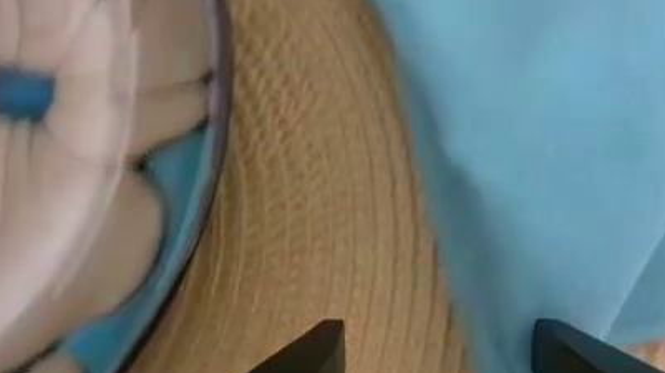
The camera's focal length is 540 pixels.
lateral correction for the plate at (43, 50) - Left
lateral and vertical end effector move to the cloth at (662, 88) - Right: 2.4 inches, up: 1.8 inches
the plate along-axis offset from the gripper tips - 1.5 inches
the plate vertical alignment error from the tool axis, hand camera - Up: 2.2 inches
